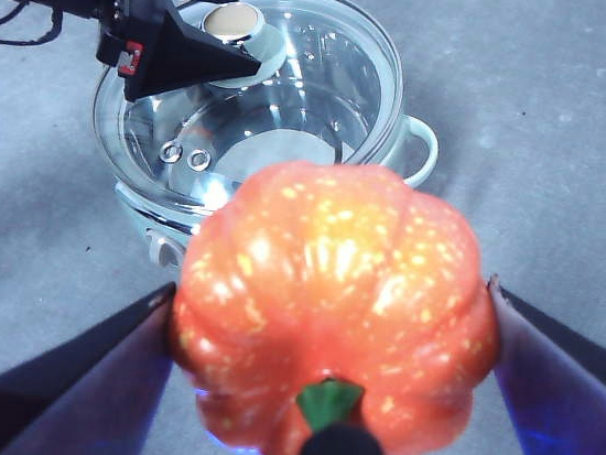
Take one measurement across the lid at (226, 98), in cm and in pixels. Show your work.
Actual span ≈ 24.1 cm
Edge pixels: (99, 139), (393, 45)
Span in the image = √((393 - 99)² + (139 - 45)²) = 309 px
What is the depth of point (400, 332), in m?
0.097
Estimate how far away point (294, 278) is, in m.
0.097
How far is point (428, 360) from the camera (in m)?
0.091
